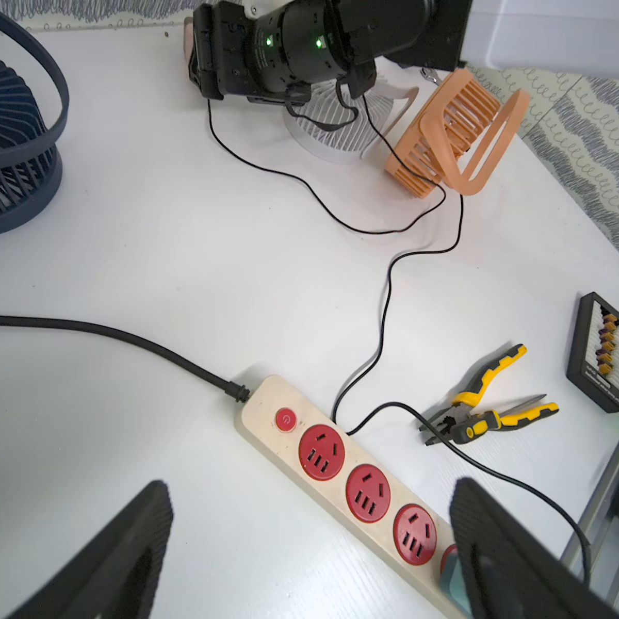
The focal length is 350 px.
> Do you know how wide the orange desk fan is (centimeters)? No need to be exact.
Just about 9 centimeters.
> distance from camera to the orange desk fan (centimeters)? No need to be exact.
It's 38 centimeters away.
